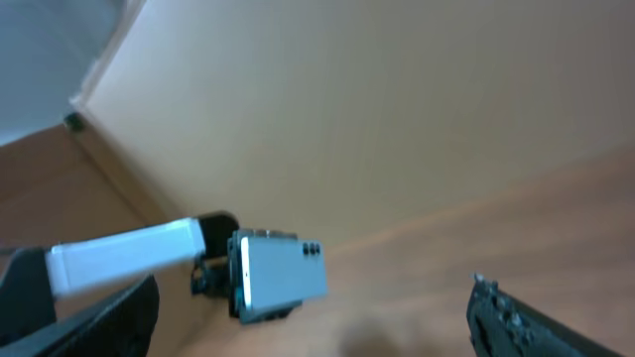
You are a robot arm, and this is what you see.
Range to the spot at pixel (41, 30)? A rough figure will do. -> About 132 cm
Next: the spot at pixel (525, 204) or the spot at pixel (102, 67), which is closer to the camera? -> The spot at pixel (525, 204)
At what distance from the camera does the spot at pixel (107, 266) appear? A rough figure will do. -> About 38 cm
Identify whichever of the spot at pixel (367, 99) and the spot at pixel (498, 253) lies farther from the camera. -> The spot at pixel (367, 99)
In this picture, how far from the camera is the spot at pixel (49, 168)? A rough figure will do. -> About 87 cm
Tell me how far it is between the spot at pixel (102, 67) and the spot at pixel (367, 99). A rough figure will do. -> About 76 cm
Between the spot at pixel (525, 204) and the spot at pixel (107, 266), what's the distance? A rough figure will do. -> About 62 cm
